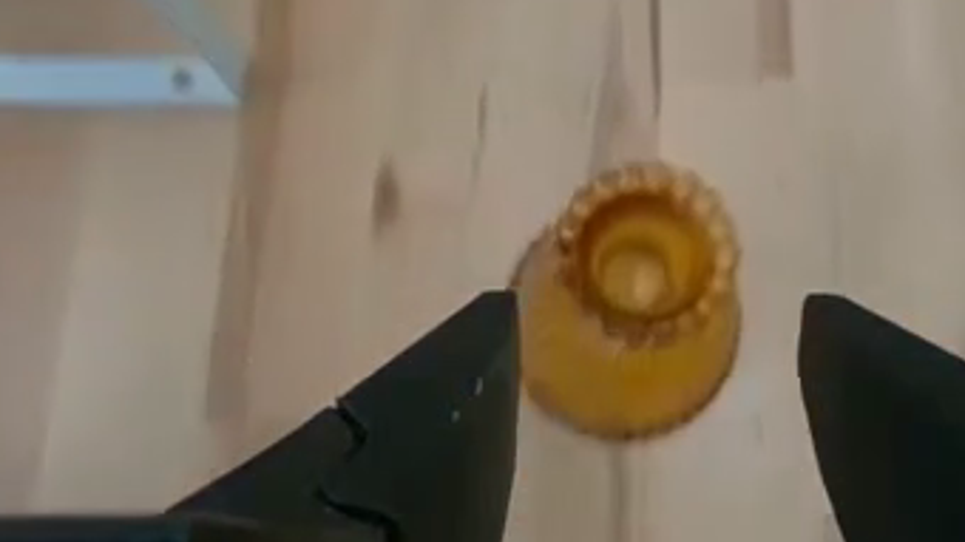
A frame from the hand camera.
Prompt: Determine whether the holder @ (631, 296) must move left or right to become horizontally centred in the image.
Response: left

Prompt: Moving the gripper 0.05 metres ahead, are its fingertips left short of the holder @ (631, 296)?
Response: yes

